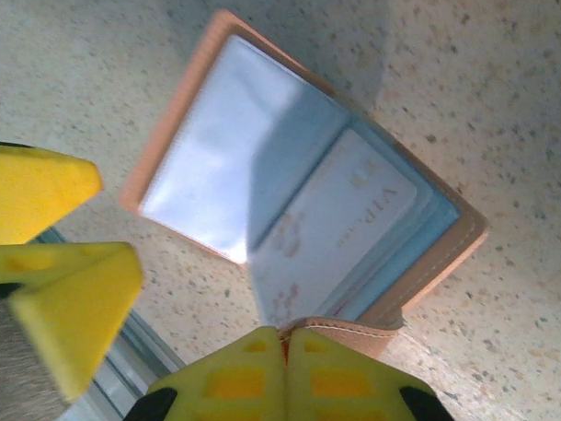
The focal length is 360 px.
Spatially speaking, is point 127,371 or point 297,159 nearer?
point 297,159

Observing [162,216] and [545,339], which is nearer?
[545,339]

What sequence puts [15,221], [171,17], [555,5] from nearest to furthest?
[555,5] → [15,221] → [171,17]

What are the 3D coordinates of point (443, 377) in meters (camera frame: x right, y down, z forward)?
(0.071, 0.072, 0.154)

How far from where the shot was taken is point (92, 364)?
0.301ft

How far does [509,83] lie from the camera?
0.452 feet

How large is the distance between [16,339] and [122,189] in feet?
0.626

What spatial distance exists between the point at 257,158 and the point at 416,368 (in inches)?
4.68

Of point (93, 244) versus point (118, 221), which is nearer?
point (93, 244)

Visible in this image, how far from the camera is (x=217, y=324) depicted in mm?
217

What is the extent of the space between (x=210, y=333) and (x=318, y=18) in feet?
0.608

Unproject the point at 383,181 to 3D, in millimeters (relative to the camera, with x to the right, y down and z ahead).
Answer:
(37, -10, 128)

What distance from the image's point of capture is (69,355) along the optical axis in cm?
8.5

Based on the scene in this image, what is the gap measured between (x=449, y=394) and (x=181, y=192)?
150 mm

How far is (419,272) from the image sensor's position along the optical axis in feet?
0.363

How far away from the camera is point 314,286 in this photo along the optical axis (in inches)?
5.38

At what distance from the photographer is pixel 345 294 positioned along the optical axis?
125mm

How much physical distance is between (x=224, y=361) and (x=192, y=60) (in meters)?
0.194

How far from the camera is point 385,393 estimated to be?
0.060 meters

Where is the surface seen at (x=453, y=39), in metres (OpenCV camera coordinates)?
(0.071, -0.070, 0.147)

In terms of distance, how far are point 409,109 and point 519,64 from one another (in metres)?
0.042

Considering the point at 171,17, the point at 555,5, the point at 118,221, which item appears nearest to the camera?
the point at 555,5

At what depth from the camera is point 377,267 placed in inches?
4.69
